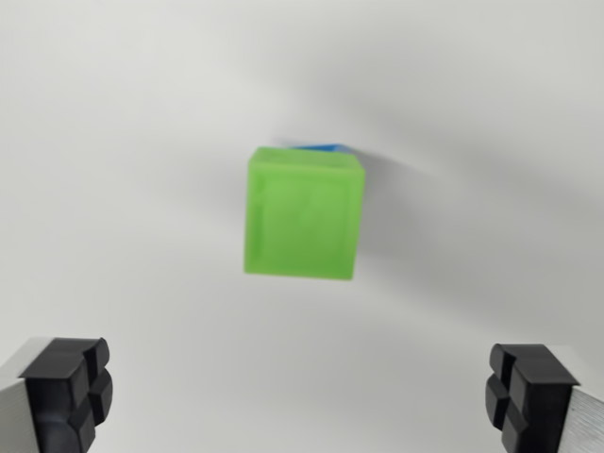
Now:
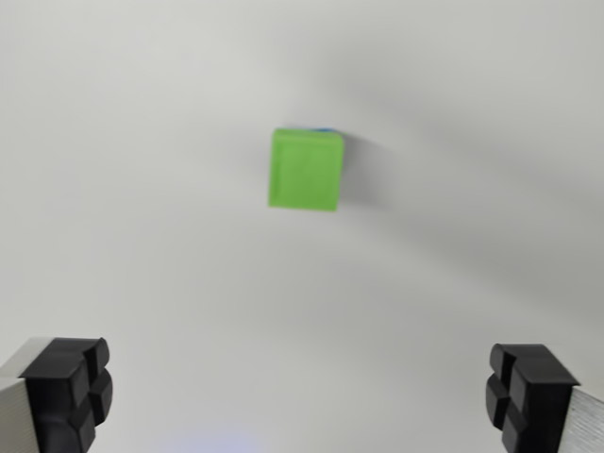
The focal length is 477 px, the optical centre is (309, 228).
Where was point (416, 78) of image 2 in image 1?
[462, 72]
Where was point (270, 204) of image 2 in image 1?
[248, 270]
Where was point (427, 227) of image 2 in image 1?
[475, 280]
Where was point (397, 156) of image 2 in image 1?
[433, 182]
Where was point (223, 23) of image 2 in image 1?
out of view
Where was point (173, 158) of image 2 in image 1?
[114, 189]
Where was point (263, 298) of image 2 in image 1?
[248, 378]
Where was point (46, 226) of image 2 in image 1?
out of view
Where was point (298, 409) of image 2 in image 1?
out of view
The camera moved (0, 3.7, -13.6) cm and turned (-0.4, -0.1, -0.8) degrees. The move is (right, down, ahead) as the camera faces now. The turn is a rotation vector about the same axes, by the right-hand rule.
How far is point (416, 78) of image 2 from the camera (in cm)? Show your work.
Match in image 1: (462, 72)
Lens distortion: small
Without the rotation = (462, 72) rotated by (0.4, 0.1, 0.8) degrees = (465, 70)
Shift in x = 465 - 416 = 49 px
Pixels from centre = 465 - 309 = 156 px
Depth = (focal length · move right - pixels from centre · move ahead) / shift = (477 · 0 - 156 · (-13.6)) / 49 = (0 - (-2121.6)) / 49 = 2121.6 / 49 = 43.3 cm
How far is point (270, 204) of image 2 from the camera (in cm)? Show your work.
Match in image 1: (248, 270)
Lens distortion: small
Without the rotation = (248, 270) rotated by (0.4, 0.1, 0.8) degrees = (248, 266)
Shift in y = 266 - 204 = 62 px
Pixels from centre = 266 - 228 = 38 px
Depth = (focal length · move down - pixels from centre · move ahead) / shift = (477 · 3.7 - 38 · (-13.6)) / 62 = (1764.9 - (-516.8)) / 62 = 2281.7 / 62 = 36.8 cm
